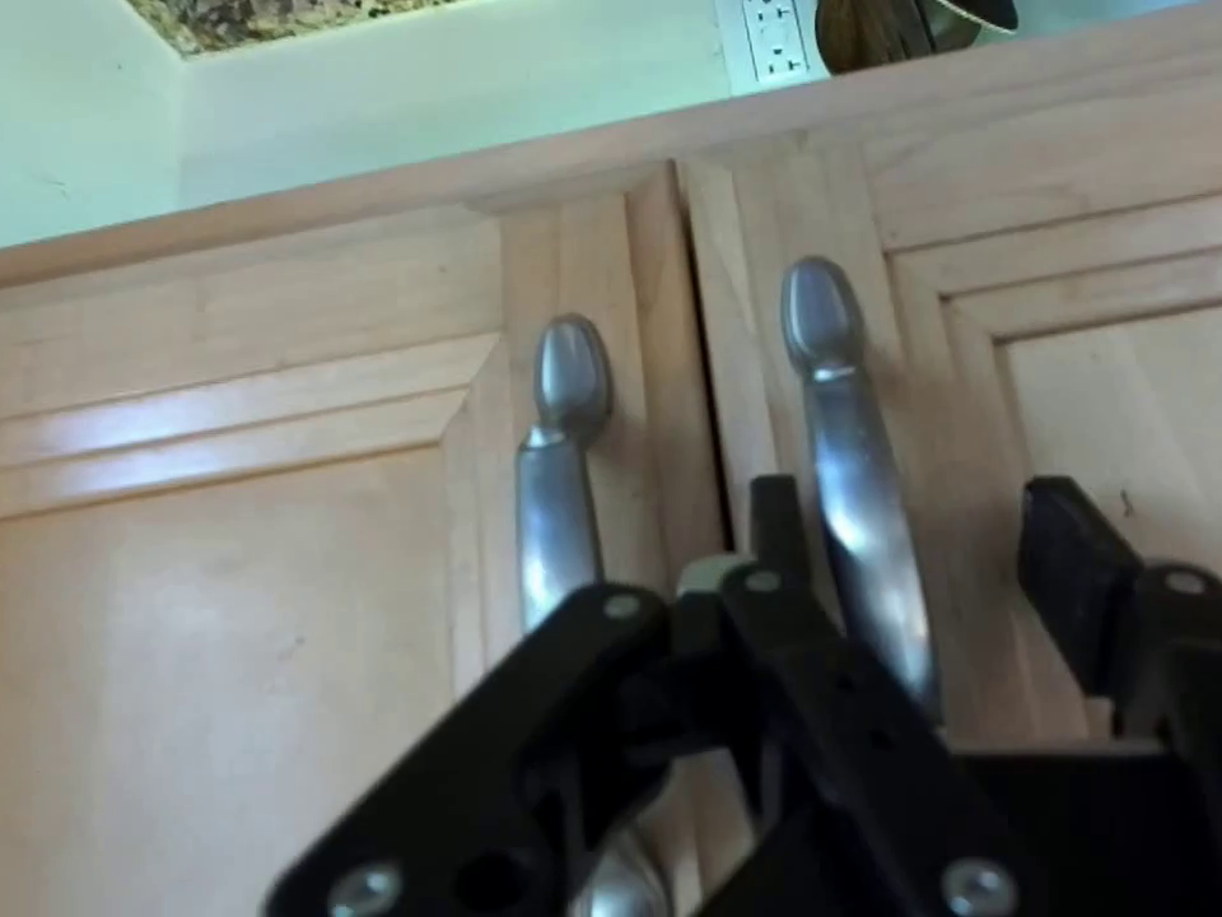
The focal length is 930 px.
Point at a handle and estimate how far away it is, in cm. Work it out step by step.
Location: (853, 460)
Endpoints: (818, 500), (898, 484)
Size in pixels = sqrt((898 - 818)**2 + (500 - 484)**2) = 82 px
Physical size ~ 1.4 cm
Depth = focal length * physical size / size in pixels = 930 * 1.4 / 82 = 15.9 cm
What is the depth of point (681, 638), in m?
0.120
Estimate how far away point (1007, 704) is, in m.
0.165
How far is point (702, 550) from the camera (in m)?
0.175
